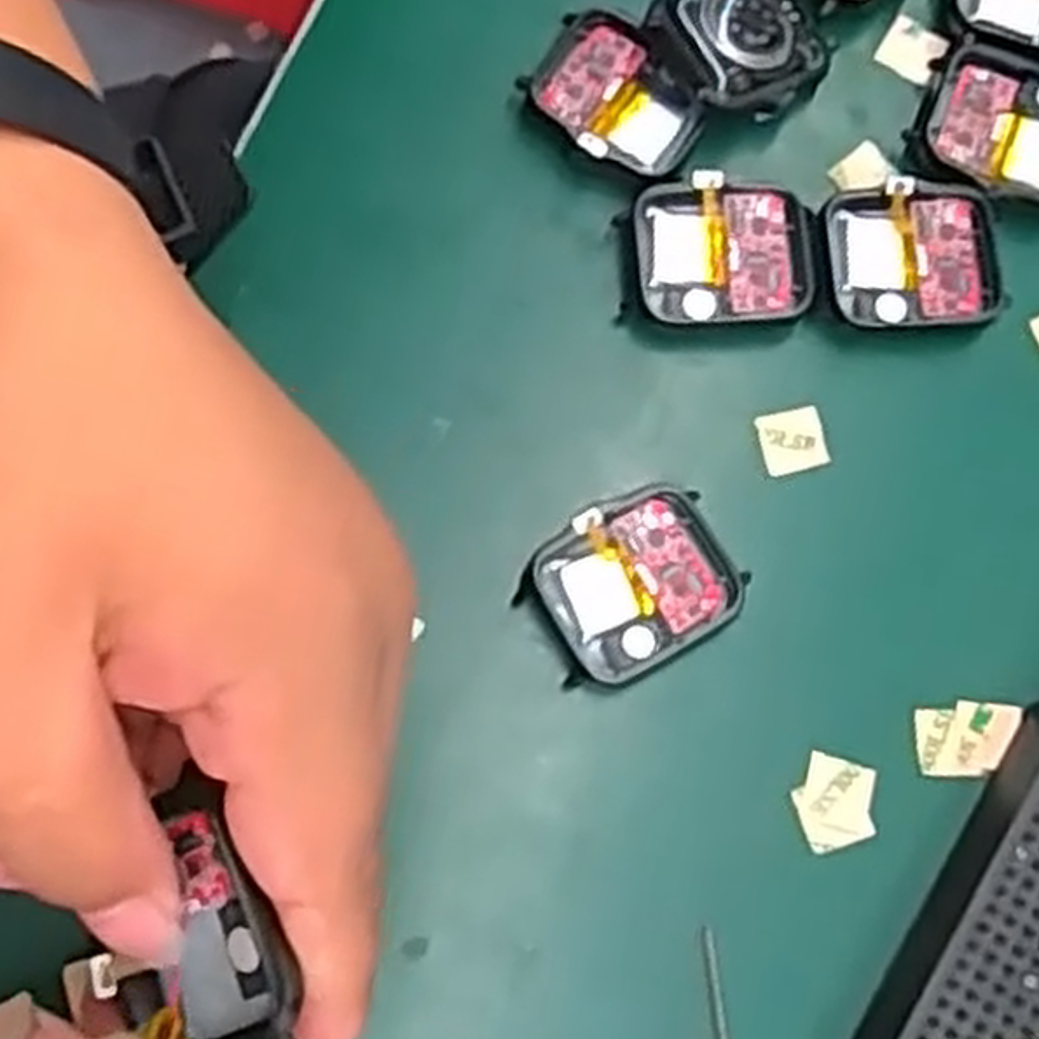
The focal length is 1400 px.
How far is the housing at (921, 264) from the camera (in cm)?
34.7
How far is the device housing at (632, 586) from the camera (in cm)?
32.7
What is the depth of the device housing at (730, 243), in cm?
34.6
